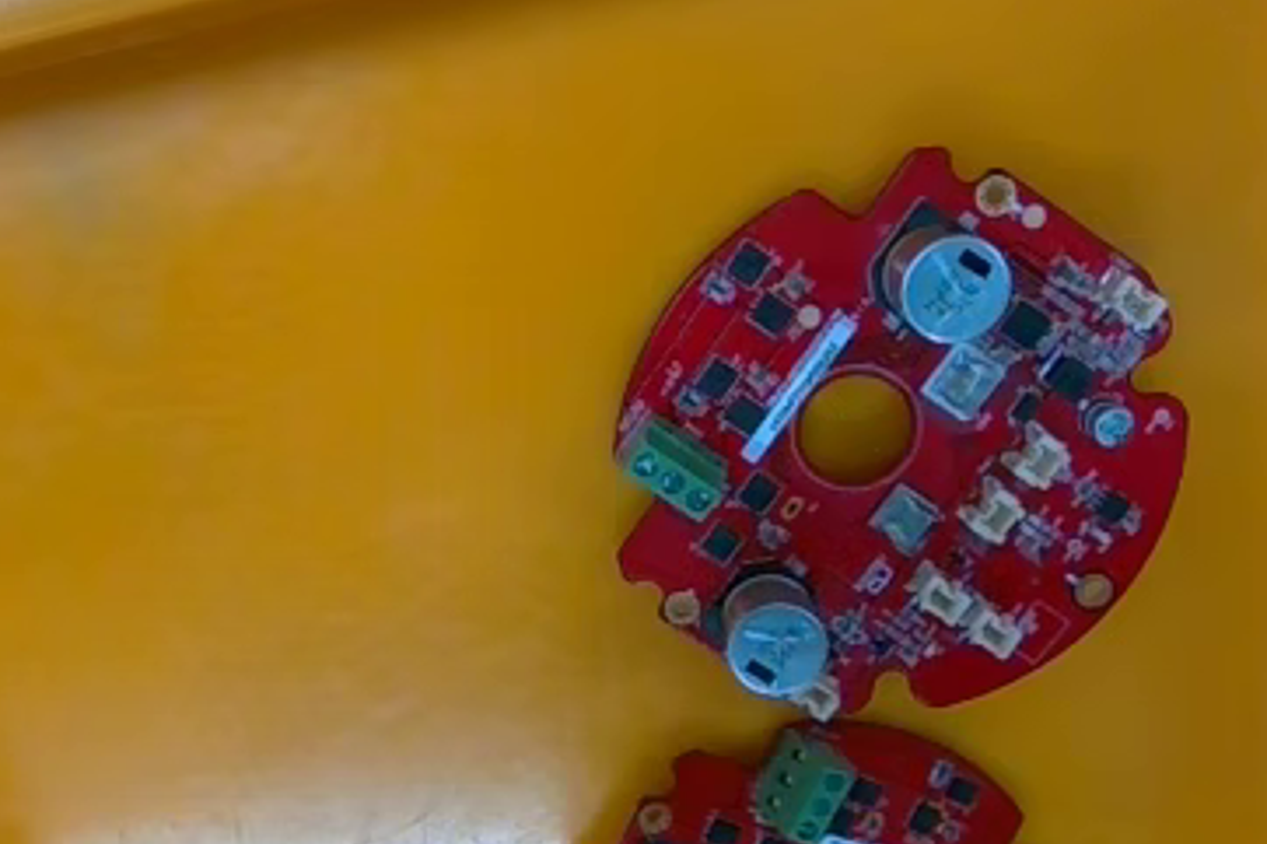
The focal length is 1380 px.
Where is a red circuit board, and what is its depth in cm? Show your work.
Location: (1044, 537)
Edge pixels: (679, 291), (1124, 588)
Span in pixels = sqrt((1124 - 679)**2 + (588 - 291)**2) = 535 px
Actual span ~ 9.1 cm
Depth = focal length * actual span / span in pixels = 1380 * 9.1 / 535 = 23.5 cm
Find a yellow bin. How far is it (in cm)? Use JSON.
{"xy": [169, 225], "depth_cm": 21.5}
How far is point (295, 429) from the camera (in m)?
0.230
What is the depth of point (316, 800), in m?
0.259
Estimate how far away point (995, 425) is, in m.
0.224
